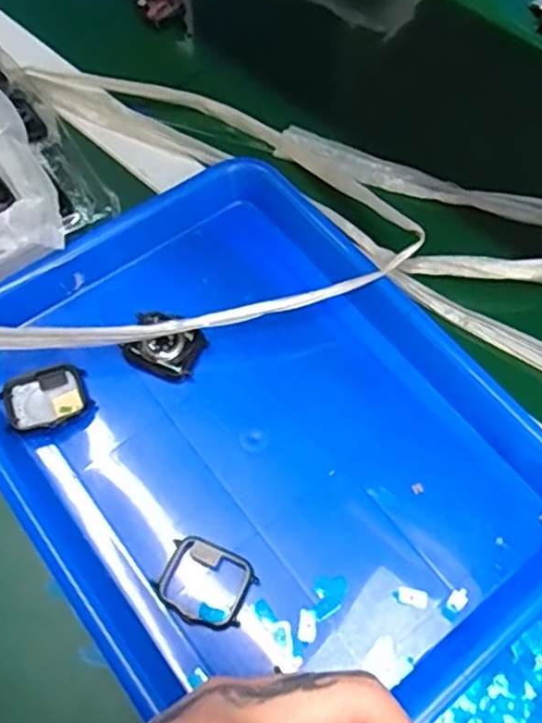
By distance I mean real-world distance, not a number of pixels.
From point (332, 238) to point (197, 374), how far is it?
139 millimetres

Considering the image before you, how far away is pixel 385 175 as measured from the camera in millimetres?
487

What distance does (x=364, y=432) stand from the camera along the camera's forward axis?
0.389 m

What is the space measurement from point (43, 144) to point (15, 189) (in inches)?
2.49

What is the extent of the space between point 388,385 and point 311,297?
2.77 inches

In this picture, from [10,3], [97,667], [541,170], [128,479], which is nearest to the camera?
[97,667]

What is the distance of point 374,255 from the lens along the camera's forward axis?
458mm

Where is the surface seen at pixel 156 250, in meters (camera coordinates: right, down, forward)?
(-0.076, -0.074, 0.446)

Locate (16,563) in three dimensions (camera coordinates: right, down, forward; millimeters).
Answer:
(-137, 109, 362)

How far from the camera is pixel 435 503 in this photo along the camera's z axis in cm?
37.2

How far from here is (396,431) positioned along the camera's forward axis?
388 mm

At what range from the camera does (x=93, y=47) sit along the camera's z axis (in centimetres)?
102.9

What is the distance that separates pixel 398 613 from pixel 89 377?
0.723ft

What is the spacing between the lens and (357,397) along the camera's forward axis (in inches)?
15.58

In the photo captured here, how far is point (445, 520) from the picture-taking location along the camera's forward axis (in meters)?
0.368

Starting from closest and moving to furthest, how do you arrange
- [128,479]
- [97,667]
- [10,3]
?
[97,667]
[128,479]
[10,3]

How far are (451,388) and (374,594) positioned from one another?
126 mm

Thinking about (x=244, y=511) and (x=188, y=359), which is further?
(x=188, y=359)

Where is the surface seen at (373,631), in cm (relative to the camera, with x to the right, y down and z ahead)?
(5.3, 13.9, 34.0)

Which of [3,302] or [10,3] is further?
[10,3]

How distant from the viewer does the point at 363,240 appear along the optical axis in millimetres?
461

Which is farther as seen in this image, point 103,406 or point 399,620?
point 103,406
